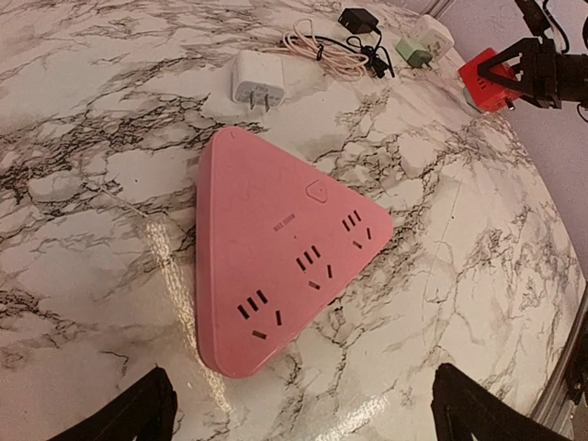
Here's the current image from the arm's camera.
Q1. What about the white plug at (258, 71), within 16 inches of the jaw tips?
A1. yep

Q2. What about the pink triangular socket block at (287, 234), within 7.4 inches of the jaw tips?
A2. yep

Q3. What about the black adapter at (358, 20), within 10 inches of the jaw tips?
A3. nope

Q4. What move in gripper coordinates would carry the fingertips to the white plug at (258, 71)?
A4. left 1.4 inches, up 4.2 inches, forward 7.8 inches

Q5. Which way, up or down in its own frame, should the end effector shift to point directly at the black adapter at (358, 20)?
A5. up

